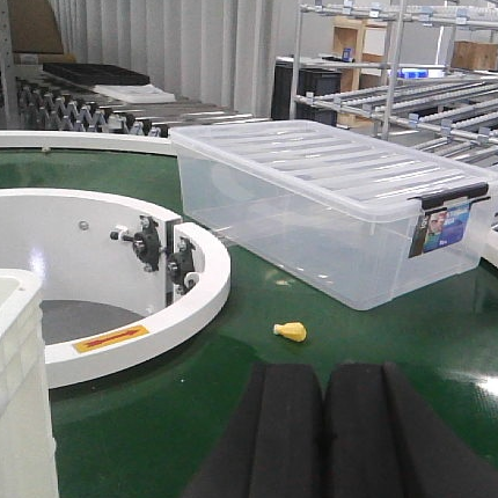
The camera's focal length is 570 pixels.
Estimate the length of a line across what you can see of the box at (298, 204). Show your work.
True size: about 61.1 cm
Edges: (180, 172), (480, 255)
Size in pixels = sqrt((480 - 180)^2 + (255 - 172)^2) = 311 px
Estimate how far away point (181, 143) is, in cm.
112.2
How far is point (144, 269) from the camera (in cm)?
111.1
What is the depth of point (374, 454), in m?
0.091
